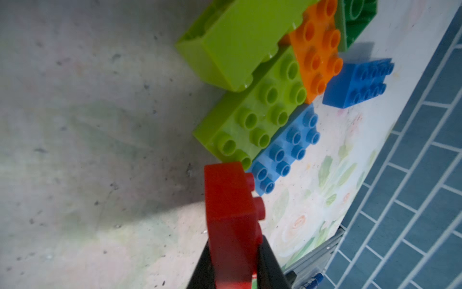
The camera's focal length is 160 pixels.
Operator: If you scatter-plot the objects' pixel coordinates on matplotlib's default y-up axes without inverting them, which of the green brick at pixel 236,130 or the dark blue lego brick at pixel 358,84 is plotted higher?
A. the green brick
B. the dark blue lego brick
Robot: A. the green brick
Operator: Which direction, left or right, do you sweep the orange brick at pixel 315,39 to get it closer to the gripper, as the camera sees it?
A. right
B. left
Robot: B. left
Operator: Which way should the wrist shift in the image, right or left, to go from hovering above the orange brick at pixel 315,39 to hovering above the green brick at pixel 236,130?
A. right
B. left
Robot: B. left
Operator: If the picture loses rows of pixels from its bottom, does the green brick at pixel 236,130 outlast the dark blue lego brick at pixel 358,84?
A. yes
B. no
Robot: B. no
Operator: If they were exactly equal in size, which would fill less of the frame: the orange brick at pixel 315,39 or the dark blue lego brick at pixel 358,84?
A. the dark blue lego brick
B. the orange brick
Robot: A. the dark blue lego brick
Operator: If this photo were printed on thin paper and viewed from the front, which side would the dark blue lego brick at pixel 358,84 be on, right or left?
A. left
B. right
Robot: B. right
